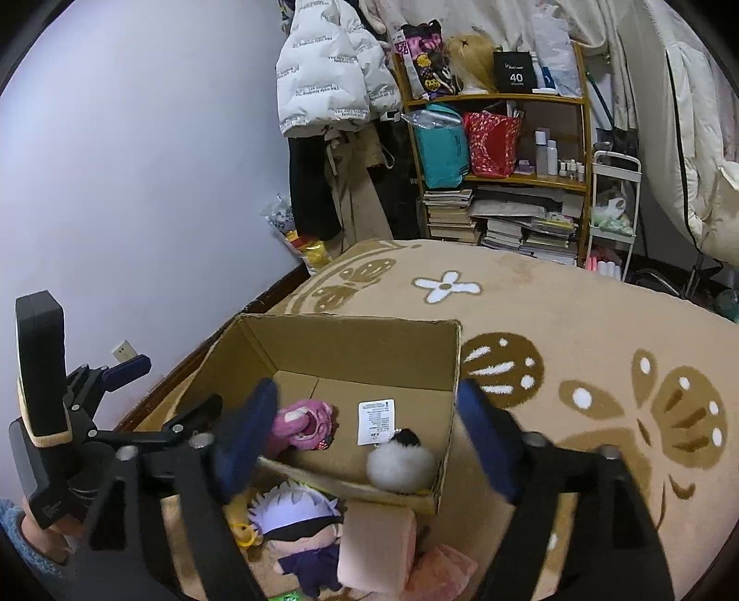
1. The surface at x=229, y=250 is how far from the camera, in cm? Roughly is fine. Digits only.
112
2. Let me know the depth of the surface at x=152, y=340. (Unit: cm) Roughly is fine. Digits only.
91
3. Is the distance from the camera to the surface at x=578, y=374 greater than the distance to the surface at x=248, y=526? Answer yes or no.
Yes
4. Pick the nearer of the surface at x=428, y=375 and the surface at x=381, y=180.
surface at x=428, y=375
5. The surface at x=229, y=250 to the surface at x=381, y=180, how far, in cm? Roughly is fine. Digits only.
72
